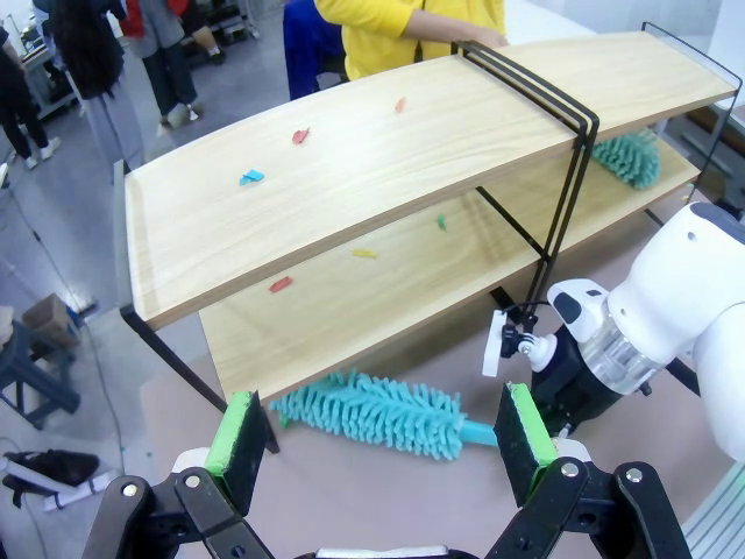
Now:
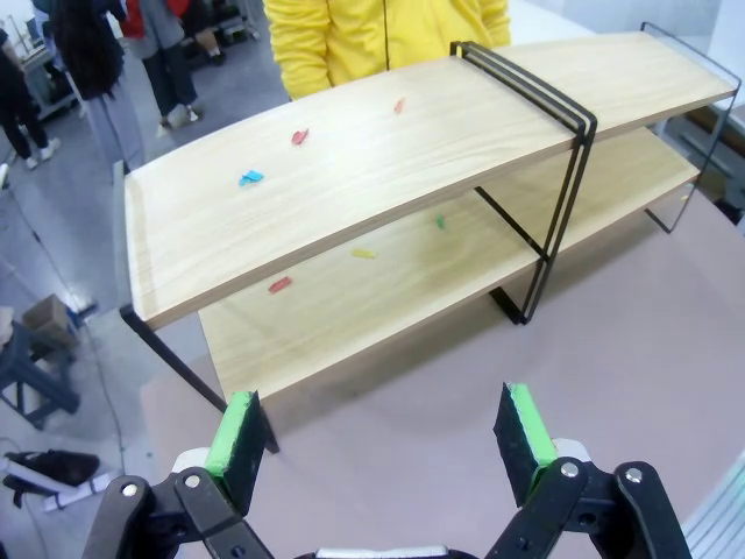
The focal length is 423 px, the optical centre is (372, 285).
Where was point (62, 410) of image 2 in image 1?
[61, 410]
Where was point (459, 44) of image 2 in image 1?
[460, 44]
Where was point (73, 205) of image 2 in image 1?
[73, 204]
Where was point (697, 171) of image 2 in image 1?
[698, 171]
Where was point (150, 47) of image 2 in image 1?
[150, 46]
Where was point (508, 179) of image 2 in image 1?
[509, 179]
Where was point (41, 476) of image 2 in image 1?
[40, 476]
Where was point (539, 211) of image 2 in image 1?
[540, 211]
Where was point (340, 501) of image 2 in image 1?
[340, 501]
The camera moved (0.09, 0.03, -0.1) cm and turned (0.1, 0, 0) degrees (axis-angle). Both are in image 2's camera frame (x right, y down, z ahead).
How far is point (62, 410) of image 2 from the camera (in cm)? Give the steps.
Same point in image 1: (61, 410)
Lens distortion: too large to triangulate
Estimated depth ≈ 150.3 cm
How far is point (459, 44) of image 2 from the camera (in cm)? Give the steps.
Same point in image 1: (460, 44)
Lens distortion: too large to triangulate
Estimated depth ≈ 43.3 cm
